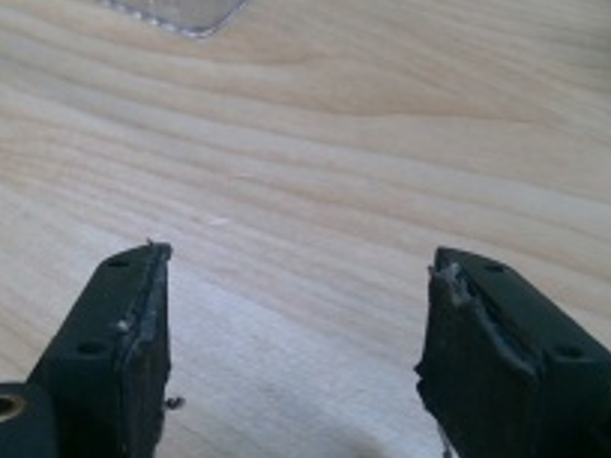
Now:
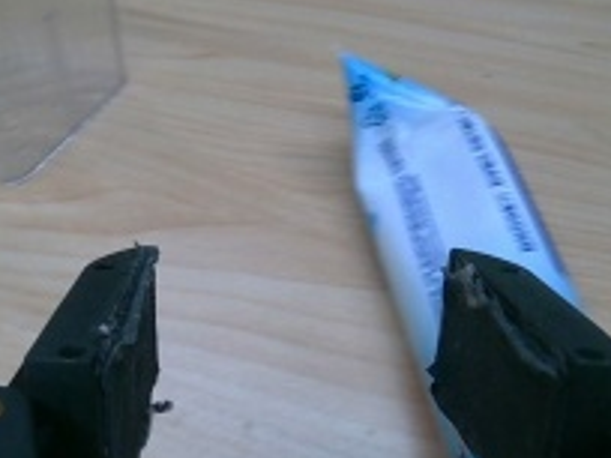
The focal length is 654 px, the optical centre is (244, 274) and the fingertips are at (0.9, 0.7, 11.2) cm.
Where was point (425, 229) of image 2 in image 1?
out of view
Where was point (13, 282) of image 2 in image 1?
[212, 160]
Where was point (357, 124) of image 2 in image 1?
out of view
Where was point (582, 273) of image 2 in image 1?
out of view
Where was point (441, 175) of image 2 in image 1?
out of view
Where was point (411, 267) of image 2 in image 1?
out of view
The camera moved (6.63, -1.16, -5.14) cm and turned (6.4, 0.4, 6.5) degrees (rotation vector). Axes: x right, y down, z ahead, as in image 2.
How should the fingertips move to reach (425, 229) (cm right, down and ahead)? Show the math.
Match in image 1: out of view, so can't triangulate
Depth by eye ≈ 18.3 cm
Right of the camera = (x − centre x) × depth ÷ focal length = (425 − 244) × 18.3 ÷ 654 = 5.1 cm
Down from the camera = (y − centre y) × depth ÷ focal length = (229 − 274) × 18.3 ÷ 654 = -1.3 cm
From the fingertips = (right, down, depth) − fingertips = (5.1, -1.3, 18.3) − (0.9, 0.7, 11.2) = (4.2, -2.0, 7.1) cm
Would the fingertips close on that exact spot? no
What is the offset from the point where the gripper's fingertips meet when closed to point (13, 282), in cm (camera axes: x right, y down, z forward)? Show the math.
Match in image 1: (212, 160)
Lens distortion: small
With the camera's turn undone = (212, 160) rotated by (-6.4, -0.4, -6.5) degrees = (199, 238)
Shift in x = 199 − 13 = 186 px
Pixels from centre = 199 − 244 = -45 px
Depth = (focal length × move right − pixels from centre × move ahead) ÷ shift = (654 × 6.63 − (-45) × (-5.14)) ÷ 186 = (4336.02 − 231.3) ÷ 186 = 4104.72 ÷ 186 = 22.1 cm
Right of the camera = (x − centre x) × depth ÷ focal length = (13 − 244) × 22.1 ÷ 654 = -7.8 cm
Down from the camera = (y − centre y) × depth ÷ focal length = (282 − 274) × 22.1 ÷ 654 = 0.3 cm
From the fingertips = (right, down, depth) − fingertips = (-7.8, 0.3, 22.1) − (0.9, 0.7, 11.2) = (-8.7, -0.4, 10.9) cm
Would the fingertips close on that exact spot? no
